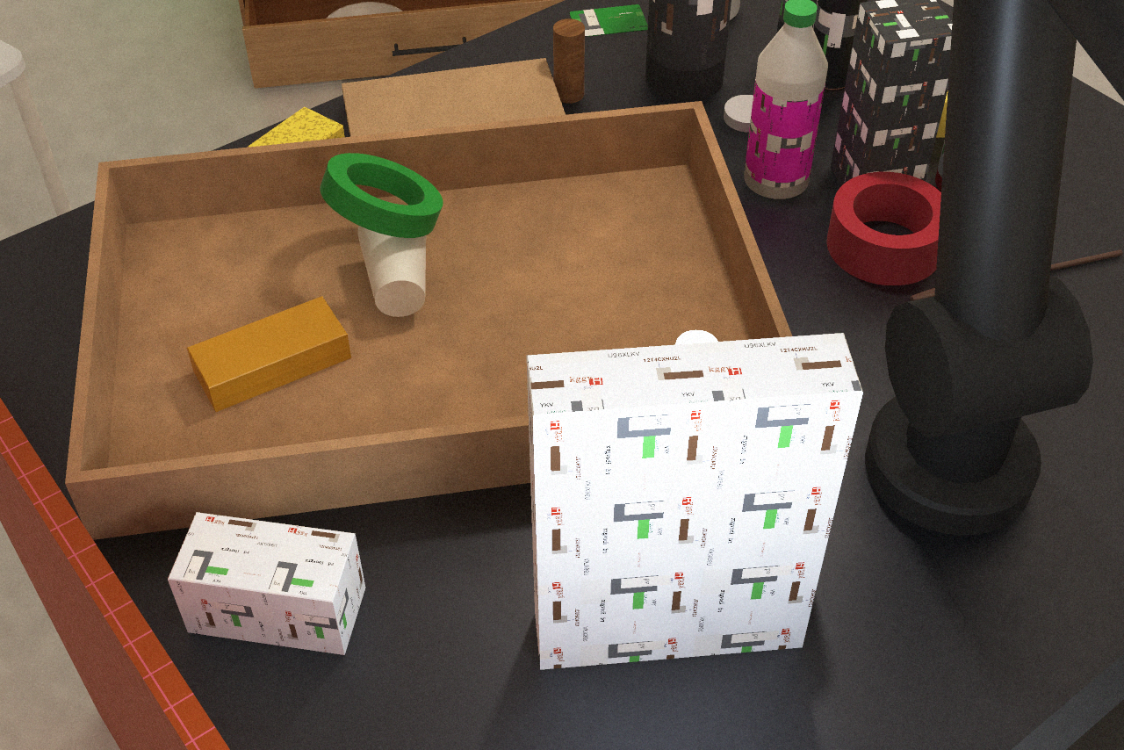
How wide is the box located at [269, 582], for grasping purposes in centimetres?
9 centimeters

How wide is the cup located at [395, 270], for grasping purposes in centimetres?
5 centimeters

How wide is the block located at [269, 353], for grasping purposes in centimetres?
6 centimeters

